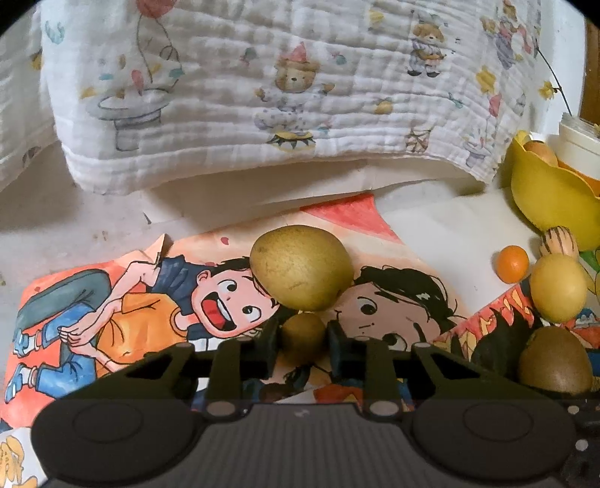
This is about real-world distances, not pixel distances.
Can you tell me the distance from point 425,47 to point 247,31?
14.9 centimetres

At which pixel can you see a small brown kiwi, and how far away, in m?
[303, 338], 0.141 m

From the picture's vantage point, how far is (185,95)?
0.112 metres

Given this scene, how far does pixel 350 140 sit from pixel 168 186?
13.8 cm

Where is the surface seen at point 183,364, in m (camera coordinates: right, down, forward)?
(-0.040, 0.035, 0.083)

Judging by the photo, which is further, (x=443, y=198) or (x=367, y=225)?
(x=443, y=198)

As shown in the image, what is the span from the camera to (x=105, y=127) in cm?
9.0

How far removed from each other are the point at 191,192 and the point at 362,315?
14.9 centimetres

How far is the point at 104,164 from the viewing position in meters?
0.099

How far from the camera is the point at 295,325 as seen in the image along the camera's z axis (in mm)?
144

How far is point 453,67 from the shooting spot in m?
0.177

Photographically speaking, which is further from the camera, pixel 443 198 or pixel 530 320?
pixel 443 198

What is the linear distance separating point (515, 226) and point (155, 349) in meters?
0.397

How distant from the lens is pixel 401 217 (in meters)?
0.277

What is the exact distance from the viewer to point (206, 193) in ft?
0.626

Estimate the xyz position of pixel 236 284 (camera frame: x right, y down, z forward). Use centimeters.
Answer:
(-5.0, 1.9, 20.4)

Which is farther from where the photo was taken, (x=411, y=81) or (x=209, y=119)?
(x=411, y=81)

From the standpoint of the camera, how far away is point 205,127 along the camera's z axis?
128mm
